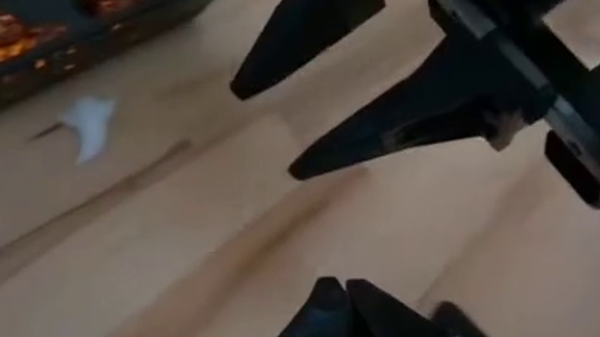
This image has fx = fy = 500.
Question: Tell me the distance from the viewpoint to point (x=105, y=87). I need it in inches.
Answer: ~10.1 inches.

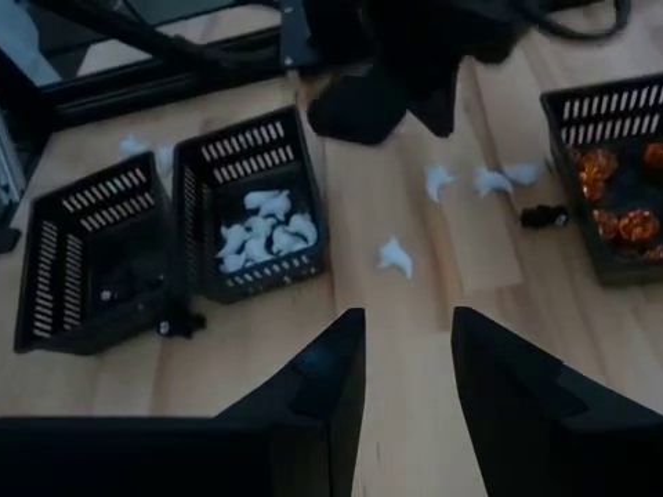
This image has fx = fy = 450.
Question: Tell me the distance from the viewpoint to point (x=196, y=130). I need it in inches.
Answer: ~19.4 inches.

